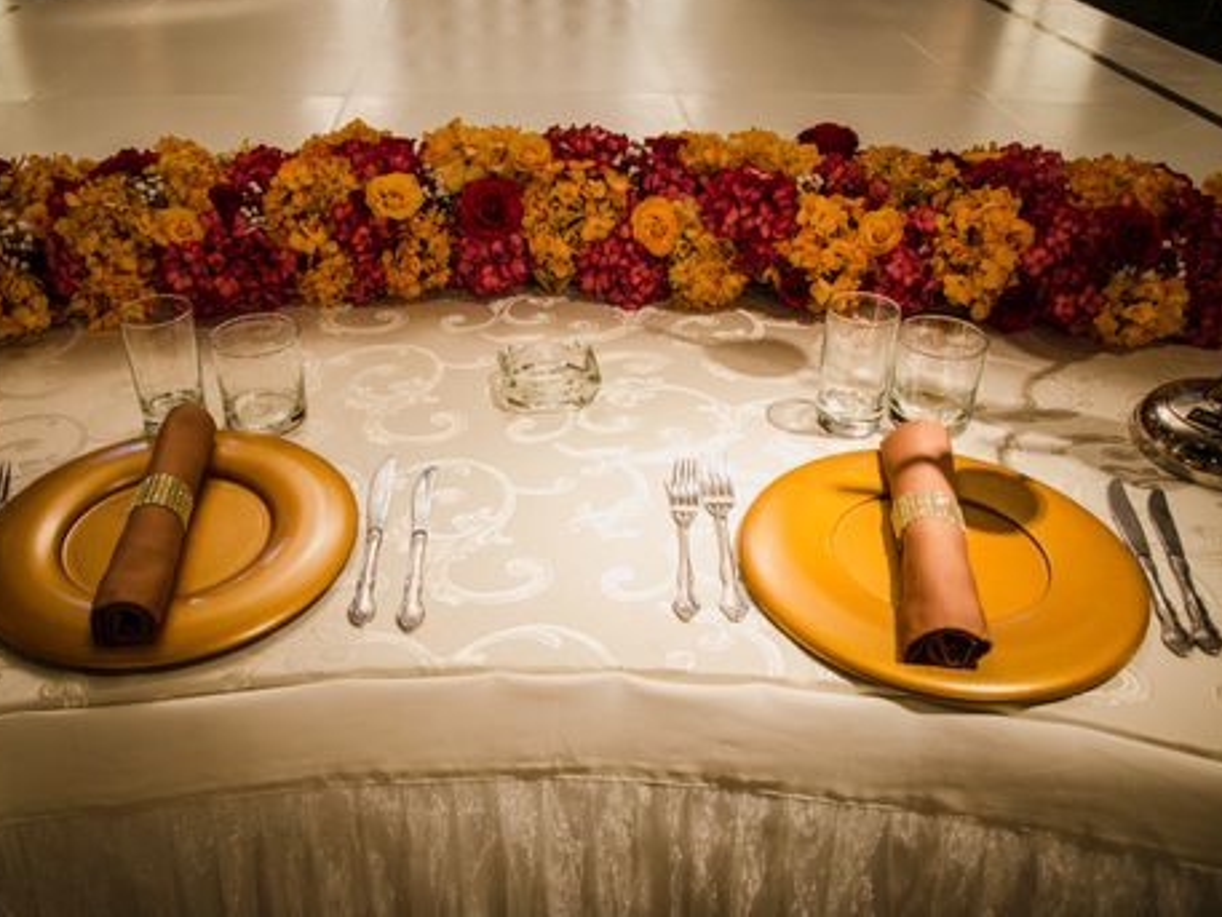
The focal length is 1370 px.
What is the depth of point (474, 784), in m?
0.996
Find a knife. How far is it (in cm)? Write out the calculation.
Position in the image: (1148, 568)
Opposite edges: (1113, 479), (1183, 656)
Span in pixels = sqrt((1183 - 1113)^2 + (656 - 479)^2) = 190 px
Actual span ≈ 15.6 cm
Distance from the camera = focal length * actual span / span in pixels = 1370 * 15.6 / 190 = 112.5 cm
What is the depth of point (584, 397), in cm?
130.9
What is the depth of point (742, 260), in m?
1.511
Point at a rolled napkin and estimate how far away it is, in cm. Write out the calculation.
Position in the image: (931, 552)
Opposite edges: (913, 421), (950, 667)
Span in pixels = sqrt((950 - 913)^2 + (667 - 421)^2) = 249 px
Actual span ≈ 18.3 cm
Distance from the camera = focal length * actual span / span in pixels = 1370 * 18.3 / 249 = 100.7 cm
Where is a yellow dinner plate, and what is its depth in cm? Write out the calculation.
Position in the image: (1012, 560)
Opposite edges: (739, 538), (1145, 618)
Span in pixels = sqrt((1145 - 739)^2 + (618 - 538)^2) = 414 px
Actual span ≈ 31.6 cm
Distance from the camera = focal length * actual span / span in pixels = 1370 * 31.6 / 414 = 104.6 cm
